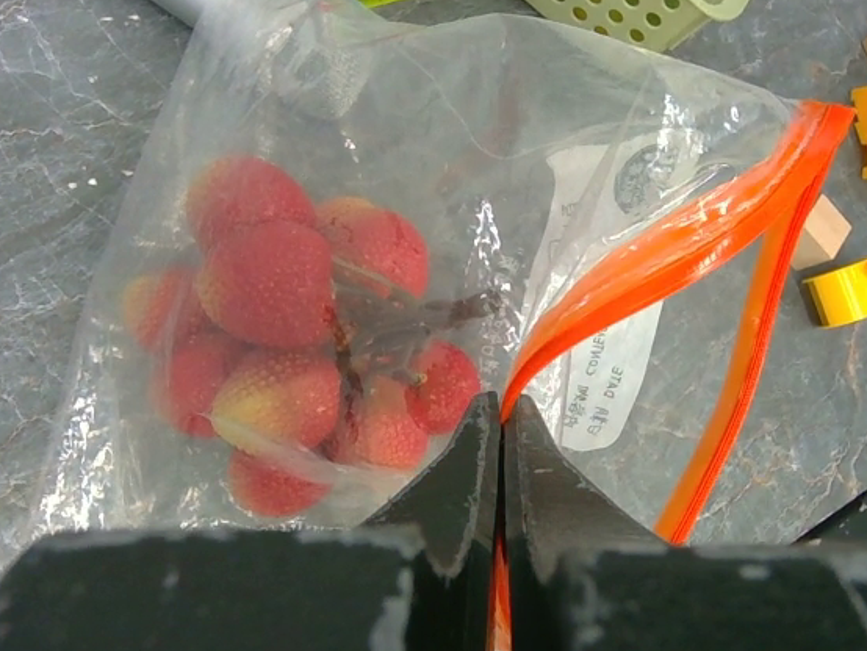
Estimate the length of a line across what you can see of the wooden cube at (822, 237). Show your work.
Real size ≈ 3.9 cm
Edge pixels: (807, 268), (836, 209)
Size in pixels = √((836 − 807)² + (268 − 209)²) = 66 px
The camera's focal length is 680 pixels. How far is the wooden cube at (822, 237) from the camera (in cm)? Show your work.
Depth = focal length × real size / size in pixels = 680 × 3.9 / 66 = 40.2 cm
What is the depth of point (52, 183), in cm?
26.7
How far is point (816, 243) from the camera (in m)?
0.397
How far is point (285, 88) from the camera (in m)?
0.295
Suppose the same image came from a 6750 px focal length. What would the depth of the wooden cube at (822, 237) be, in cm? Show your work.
Depth = focal length × real size / size in pixels = 6750 × 3.9 / 66 = 398.9 cm
